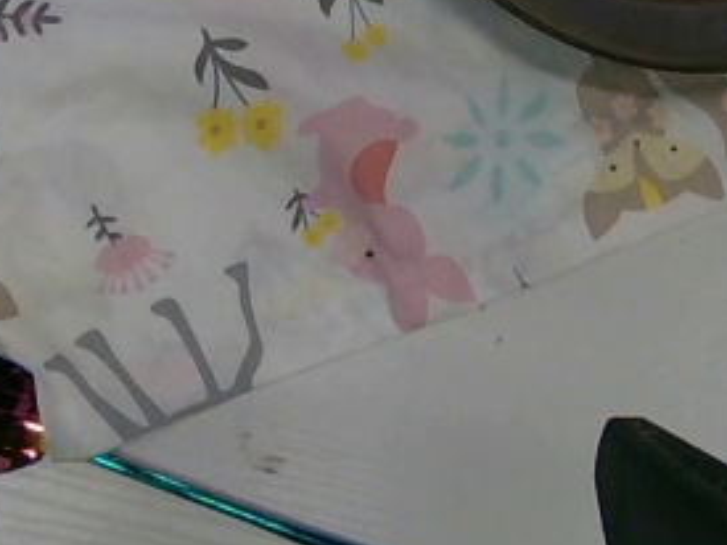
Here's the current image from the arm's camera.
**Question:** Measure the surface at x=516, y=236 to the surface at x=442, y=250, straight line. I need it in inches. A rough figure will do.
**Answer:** Roughly 1 in.

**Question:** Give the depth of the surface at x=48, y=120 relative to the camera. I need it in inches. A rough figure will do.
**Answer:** That's 12 in.

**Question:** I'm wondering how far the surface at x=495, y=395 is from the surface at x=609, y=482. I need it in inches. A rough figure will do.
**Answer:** ~8 in

